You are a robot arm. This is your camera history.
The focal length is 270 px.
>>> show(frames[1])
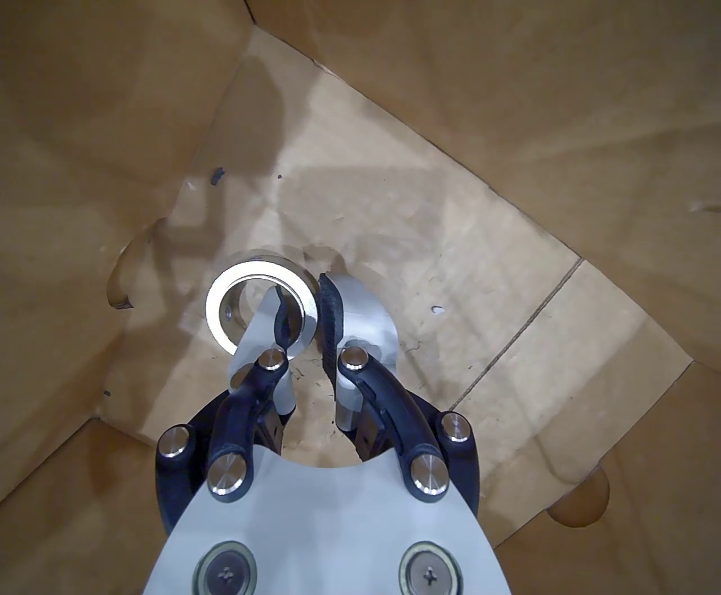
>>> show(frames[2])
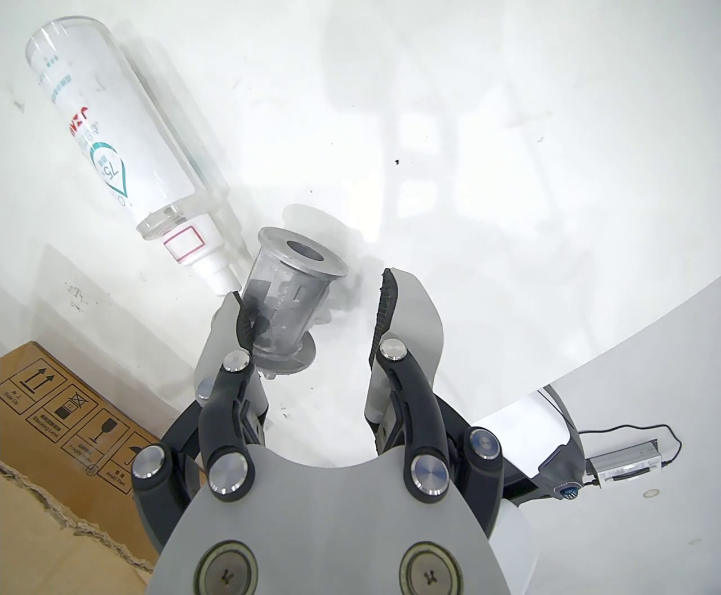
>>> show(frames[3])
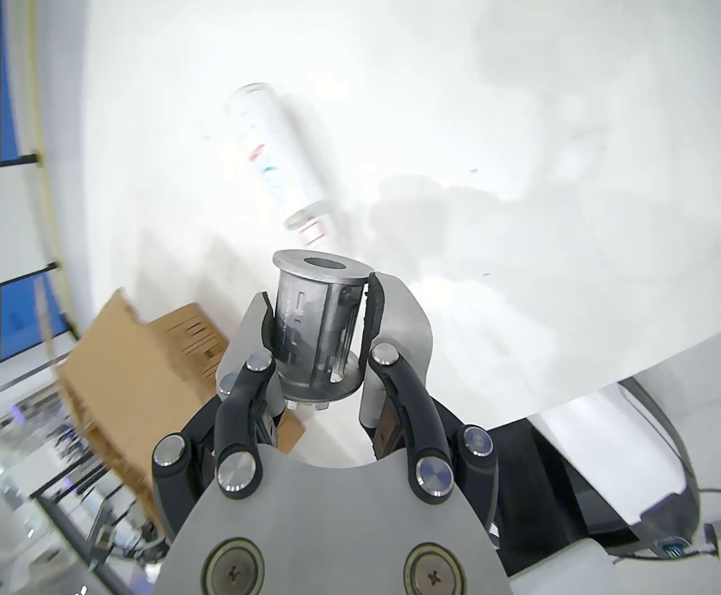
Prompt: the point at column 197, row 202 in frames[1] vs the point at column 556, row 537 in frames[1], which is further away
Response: I'd go with the point at column 556, row 537 in frames[1].

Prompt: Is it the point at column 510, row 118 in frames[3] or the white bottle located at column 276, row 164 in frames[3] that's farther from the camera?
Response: It would be the white bottle located at column 276, row 164 in frames[3].

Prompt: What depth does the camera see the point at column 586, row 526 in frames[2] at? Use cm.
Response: I'd say 126.9 cm.

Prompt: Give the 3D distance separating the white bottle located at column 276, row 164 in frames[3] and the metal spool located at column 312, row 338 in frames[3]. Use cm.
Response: Estimated: 12.7 cm.

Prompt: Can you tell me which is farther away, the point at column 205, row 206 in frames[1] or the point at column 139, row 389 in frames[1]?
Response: The point at column 139, row 389 in frames[1], I'd say.

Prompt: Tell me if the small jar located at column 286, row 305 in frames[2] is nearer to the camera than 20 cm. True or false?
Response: true

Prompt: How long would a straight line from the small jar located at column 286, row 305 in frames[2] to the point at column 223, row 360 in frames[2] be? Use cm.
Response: Estimated: 3.1 cm.

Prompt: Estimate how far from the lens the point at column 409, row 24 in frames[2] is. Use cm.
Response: Around 10.1 cm.

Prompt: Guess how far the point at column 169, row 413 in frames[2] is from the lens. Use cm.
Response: It's about 24.8 cm away.

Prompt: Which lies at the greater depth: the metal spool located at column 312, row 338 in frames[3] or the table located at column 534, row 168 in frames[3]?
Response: The table.

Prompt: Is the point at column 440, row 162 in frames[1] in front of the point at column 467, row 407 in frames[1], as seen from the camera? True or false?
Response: true

